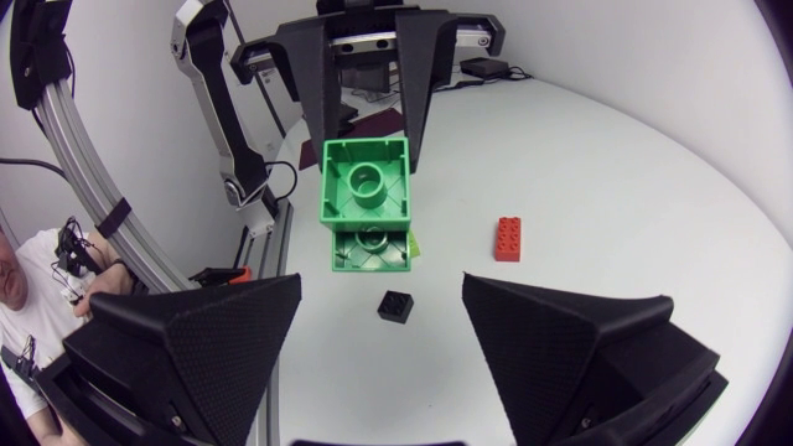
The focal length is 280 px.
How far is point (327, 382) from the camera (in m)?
0.270
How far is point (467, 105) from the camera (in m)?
0.794
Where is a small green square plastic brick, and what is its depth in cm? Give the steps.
Location: (367, 252)
Opposite edges: (333, 252), (409, 252)
Size in the image = 409 - 333 = 76 px
Real size ~ 2.8 cm
Depth = focal length * real size / size in the image = 280 * 2.8 / 76 = 10.3 cm
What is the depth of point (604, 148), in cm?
43.9
